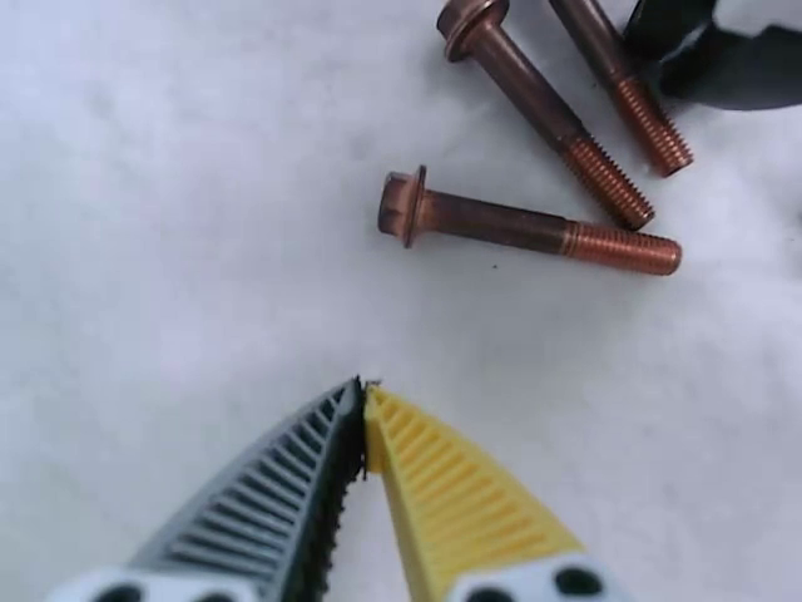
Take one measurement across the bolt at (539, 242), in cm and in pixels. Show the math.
Real span ≈ 6.5 cm
Edge pixels: (383, 197), (635, 271)
Apparent span = √((635 - 383)² + (271 - 197)²) = 263 px
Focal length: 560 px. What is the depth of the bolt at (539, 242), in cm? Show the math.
Depth = focal length · real span / apparent span = 560 · 6.5 / 263 = 13.8 cm
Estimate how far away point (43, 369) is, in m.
0.149
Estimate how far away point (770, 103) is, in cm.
12.3
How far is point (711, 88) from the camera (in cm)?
13.2
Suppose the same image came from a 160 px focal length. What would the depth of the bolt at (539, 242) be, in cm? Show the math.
Depth = focal length · real span / apparent span = 160 · 6.5 / 263 = 4.0 cm
